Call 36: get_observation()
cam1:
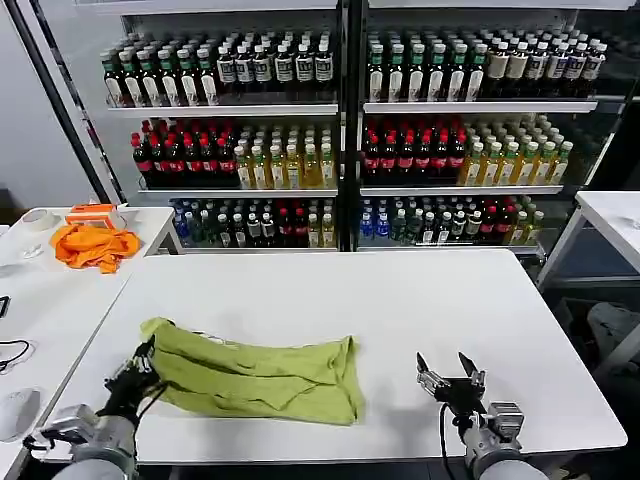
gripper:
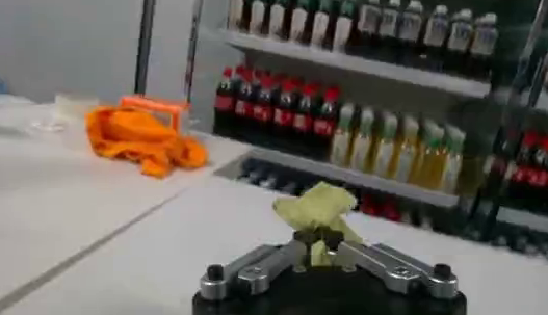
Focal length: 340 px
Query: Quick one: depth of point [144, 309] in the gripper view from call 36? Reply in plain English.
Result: About 32.5 cm.
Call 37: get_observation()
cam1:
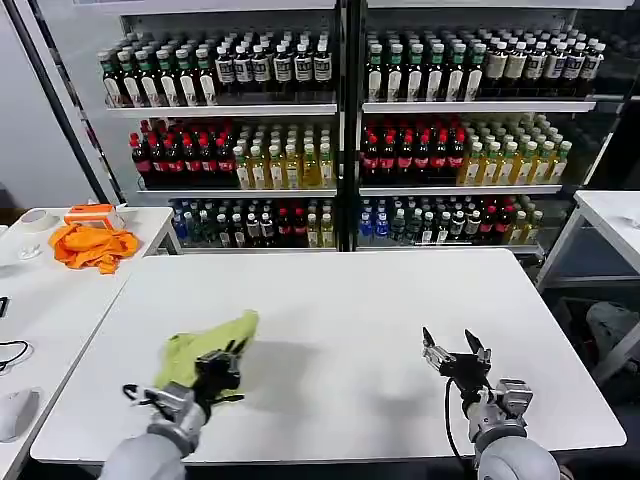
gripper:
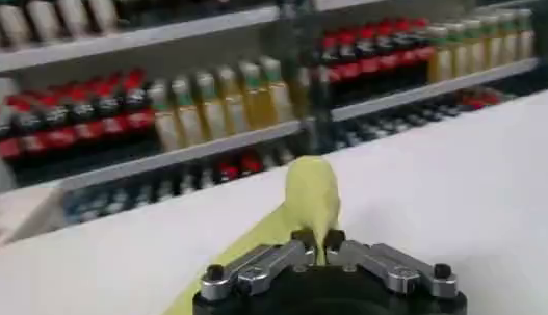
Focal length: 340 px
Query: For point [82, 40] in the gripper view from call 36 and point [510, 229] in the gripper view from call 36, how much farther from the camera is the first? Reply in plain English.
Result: by 69.3 cm
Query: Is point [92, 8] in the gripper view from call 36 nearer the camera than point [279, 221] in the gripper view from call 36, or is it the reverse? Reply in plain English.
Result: Point [279, 221] in the gripper view from call 36 is closest.
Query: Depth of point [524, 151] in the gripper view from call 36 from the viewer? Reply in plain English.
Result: Approximately 101.5 cm.
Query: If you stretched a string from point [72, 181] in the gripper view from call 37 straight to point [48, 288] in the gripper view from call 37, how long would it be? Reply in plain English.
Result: Around 67.1 cm.
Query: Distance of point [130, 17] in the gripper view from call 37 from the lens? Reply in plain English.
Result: Roughly 100.6 cm from the viewpoint.
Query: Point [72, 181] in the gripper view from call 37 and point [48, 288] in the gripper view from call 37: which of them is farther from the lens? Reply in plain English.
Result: Point [72, 181] in the gripper view from call 37 is deeper.
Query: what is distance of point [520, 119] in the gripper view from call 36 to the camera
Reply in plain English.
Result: Around 90.1 cm.
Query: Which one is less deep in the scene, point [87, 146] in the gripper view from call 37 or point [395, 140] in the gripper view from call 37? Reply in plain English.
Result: Point [395, 140] in the gripper view from call 37 is the nearer one.
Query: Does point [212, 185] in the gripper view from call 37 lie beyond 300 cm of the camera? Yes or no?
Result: No
